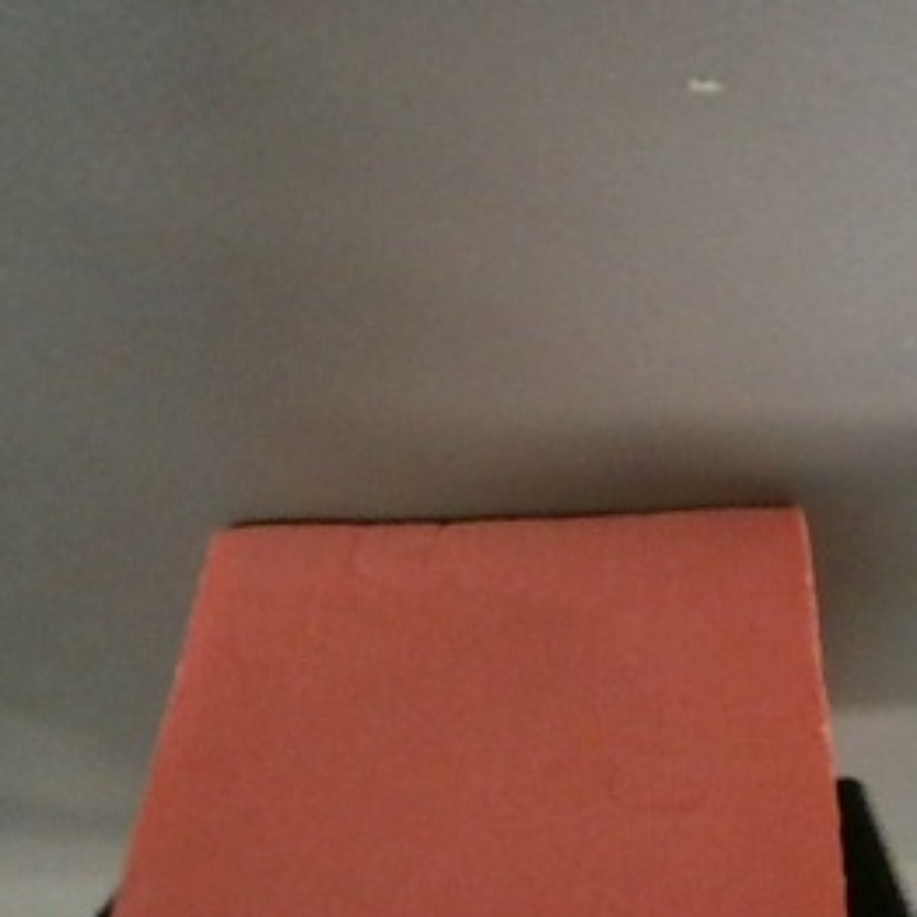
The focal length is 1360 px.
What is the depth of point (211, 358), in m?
0.14
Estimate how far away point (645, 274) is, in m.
0.13
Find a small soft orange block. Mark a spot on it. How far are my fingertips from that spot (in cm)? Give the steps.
Where the fingertips would meet: pixel (528, 838), depth: about 16.4 cm
Small soft orange block: pixel (488, 845), depth: about 12.1 cm
Forward = object depth - fingertip depth = 12.1 - 16.4 = -4.3 cm
Right of the fingertips: about -0.1 cm
Down from the fingertips: about -1.5 cm
Total distance = sqrt(forward^2 + right^2 + down^2) = sqrt((-4.3)^2 + (-0.1)^2 + (-1.5)^2) = 4.6 cm
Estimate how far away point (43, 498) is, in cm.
15.5
